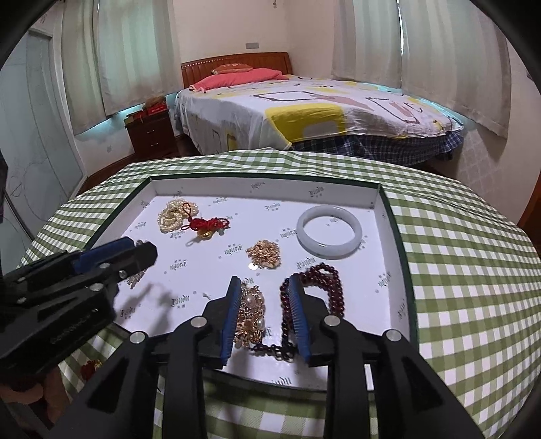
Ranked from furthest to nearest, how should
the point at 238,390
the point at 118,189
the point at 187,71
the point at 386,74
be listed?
the point at 187,71, the point at 386,74, the point at 118,189, the point at 238,390

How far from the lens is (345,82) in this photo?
4.379 feet

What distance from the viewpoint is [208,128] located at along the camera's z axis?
2.660ft

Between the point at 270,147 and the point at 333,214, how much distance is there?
26.4 cm

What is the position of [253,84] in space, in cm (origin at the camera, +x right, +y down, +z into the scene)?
(-8.2, -117.0, 134.7)

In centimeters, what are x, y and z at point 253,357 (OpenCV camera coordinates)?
(-0.7, 8.9, 12.8)

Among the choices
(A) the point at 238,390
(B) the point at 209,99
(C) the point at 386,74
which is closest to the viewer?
(A) the point at 238,390

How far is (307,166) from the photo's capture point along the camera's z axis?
349 millimetres

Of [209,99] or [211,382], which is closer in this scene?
[211,382]

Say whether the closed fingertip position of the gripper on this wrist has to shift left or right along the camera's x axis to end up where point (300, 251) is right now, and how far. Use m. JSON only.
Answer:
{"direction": "right", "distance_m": 0.034}

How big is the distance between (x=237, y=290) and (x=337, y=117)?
49.8cm

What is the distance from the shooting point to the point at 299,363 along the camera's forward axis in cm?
12.1

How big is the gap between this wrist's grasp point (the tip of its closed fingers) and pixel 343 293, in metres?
0.072

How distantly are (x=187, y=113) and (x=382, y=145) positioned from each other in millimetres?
1322

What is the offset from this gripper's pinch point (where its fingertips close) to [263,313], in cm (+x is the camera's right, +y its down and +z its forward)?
(-0.1, 2.6, 2.1)

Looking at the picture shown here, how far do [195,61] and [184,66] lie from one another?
12.8cm

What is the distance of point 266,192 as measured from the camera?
254 millimetres

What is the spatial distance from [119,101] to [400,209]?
7.963 feet

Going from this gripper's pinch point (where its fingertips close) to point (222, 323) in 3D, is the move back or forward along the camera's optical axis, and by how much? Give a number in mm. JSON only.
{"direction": "back", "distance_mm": 53}

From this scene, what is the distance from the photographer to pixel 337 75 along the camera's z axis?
1.481 m

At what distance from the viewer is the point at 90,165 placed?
67.31 inches

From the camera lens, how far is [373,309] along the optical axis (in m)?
0.143

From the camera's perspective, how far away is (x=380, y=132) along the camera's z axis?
523mm

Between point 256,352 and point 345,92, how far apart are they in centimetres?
103.6

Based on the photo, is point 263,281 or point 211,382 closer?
point 211,382

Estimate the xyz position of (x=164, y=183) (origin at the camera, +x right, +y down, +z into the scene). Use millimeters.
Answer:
(-149, -73, 284)

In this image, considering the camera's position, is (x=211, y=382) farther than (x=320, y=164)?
No
